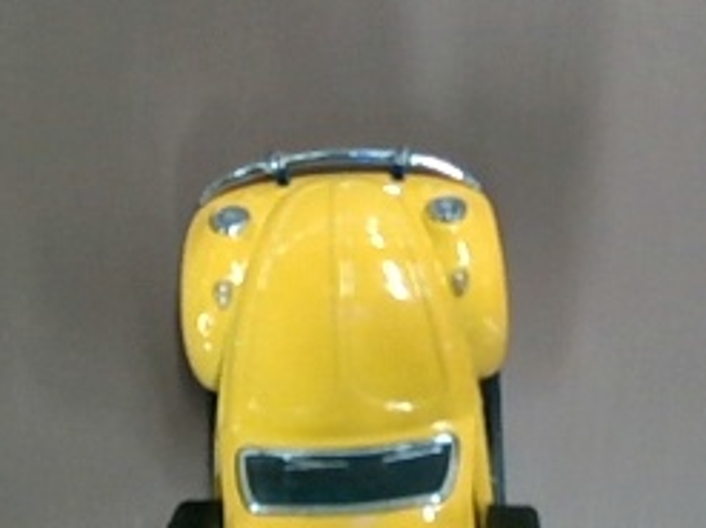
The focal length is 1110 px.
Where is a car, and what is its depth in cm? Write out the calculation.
Position in the image: (344, 269)
Edges: (221, 498), (493, 498)
Size in pixels = 493 - 221 = 272 px
Real size ≈ 3.6 cm
Depth = focal length × real size / size in pixels = 1110 × 3.6 / 272 = 14.7 cm
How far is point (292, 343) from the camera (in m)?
0.143
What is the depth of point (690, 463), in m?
0.184
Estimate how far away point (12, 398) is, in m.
0.176
